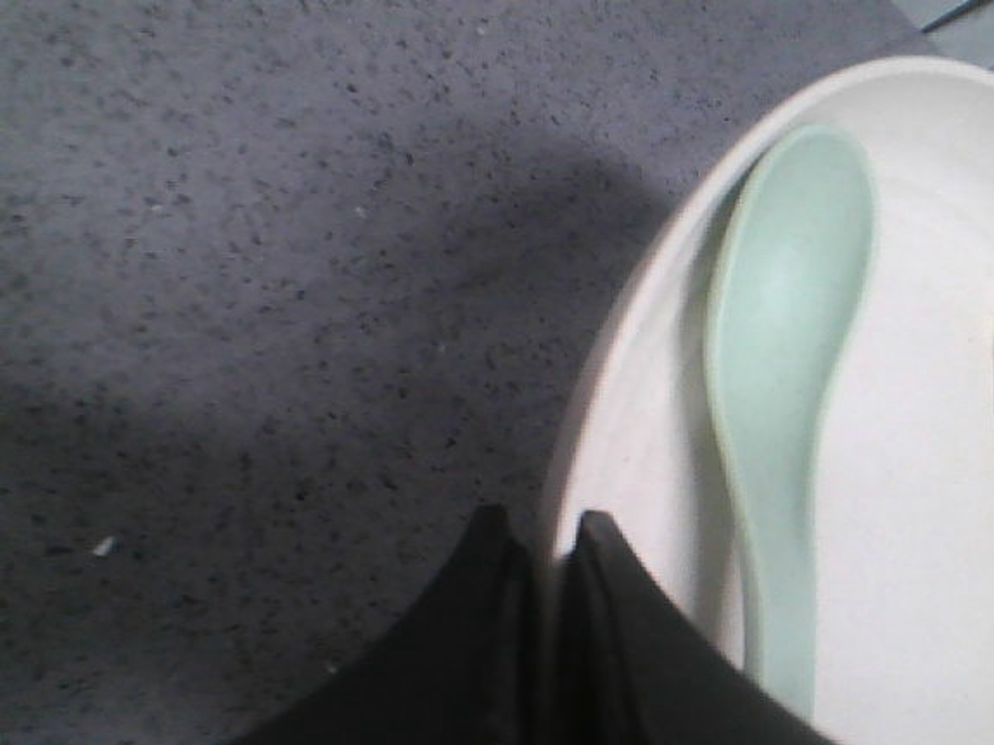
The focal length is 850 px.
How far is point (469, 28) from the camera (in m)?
0.281
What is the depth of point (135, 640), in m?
0.182
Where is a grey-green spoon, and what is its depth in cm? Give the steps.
Location: (787, 363)
Opposite edges: (746, 621), (809, 127)
Span in pixels = √((809 - 746)² + (621 - 127)²) = 498 px
Real span ≈ 9.8 cm
Depth = focal length × real span / span in pixels = 850 × 9.8 / 498 = 16.7 cm
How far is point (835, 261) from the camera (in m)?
0.179
